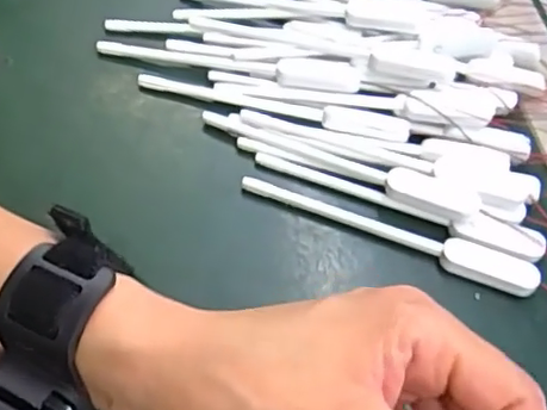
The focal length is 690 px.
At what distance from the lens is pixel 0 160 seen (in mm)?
352

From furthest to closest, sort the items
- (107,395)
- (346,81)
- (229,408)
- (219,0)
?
1. (219,0)
2. (346,81)
3. (107,395)
4. (229,408)

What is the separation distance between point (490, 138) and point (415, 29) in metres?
0.07

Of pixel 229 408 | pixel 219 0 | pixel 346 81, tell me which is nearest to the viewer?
pixel 229 408

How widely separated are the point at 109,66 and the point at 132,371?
21.7 centimetres

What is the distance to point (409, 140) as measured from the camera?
14.00 inches

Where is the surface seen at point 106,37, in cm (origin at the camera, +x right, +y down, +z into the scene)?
(-9.3, -9.4, 38.4)

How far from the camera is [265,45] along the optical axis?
1.237 ft

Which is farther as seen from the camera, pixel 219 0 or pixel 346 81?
pixel 219 0

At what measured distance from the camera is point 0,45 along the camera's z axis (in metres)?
0.38

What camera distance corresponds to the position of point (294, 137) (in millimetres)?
353

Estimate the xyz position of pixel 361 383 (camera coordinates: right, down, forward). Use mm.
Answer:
(26, 52, 199)

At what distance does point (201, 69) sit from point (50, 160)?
9.3 centimetres

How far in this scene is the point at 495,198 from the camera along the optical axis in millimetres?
327

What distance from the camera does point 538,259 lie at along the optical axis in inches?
12.75

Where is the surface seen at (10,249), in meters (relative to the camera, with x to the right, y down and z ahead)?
(-0.094, 0.016, 0.244)

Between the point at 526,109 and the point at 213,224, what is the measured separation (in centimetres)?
17.9

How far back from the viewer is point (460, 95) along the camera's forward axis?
368mm

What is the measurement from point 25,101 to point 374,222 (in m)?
0.20

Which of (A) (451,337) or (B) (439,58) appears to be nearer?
(A) (451,337)

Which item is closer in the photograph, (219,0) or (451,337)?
(451,337)

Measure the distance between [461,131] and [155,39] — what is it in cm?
17.4

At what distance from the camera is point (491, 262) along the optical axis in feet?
1.05
